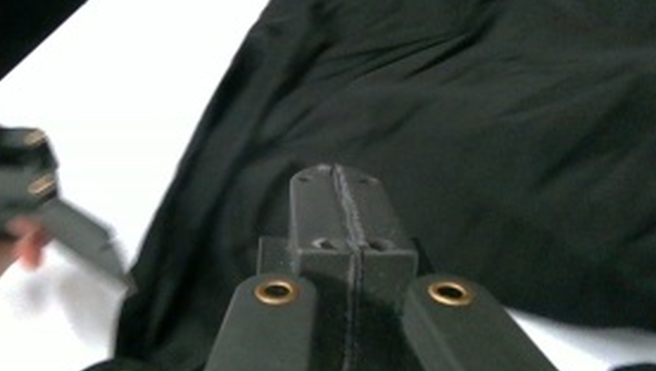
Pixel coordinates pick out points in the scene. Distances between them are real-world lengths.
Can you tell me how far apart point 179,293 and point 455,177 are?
0.396 feet

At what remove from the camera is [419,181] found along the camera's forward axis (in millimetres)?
188

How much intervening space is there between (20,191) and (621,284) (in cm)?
19.6

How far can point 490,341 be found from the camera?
63mm

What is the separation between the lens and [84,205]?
31.0 centimetres

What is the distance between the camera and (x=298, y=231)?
0.085m

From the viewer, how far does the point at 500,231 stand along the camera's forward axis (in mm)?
170

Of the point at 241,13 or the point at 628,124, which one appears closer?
the point at 628,124

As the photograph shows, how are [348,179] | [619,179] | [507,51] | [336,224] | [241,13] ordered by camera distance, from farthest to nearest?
[241,13], [507,51], [619,179], [348,179], [336,224]

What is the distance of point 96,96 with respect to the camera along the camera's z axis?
0.377m

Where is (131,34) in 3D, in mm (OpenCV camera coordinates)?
(-162, -124, 408)

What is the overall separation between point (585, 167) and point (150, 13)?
1.188ft

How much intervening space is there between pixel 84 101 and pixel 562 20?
0.329 meters

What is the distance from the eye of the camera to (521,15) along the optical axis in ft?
0.738

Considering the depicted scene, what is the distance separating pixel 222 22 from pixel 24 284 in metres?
0.211

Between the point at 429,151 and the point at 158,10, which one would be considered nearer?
the point at 429,151

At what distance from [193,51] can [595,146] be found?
26.4 cm

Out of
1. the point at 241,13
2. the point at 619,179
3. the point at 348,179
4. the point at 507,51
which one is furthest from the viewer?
the point at 241,13

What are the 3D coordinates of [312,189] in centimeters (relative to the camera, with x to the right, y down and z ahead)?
(-0.3, 0.1, 10.7)

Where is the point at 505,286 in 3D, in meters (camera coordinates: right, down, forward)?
(0.054, 0.031, 0.168)

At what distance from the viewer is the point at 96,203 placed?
30.5 centimetres

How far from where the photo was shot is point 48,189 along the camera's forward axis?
7.11 inches

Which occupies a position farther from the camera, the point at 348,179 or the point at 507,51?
the point at 507,51
